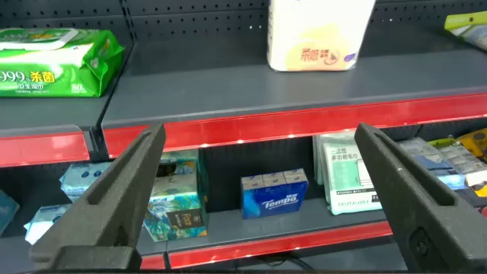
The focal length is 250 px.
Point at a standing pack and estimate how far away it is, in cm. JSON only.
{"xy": [319, 35], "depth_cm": 38.3}
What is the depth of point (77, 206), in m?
0.075
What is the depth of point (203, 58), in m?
0.475
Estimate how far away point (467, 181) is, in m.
0.727
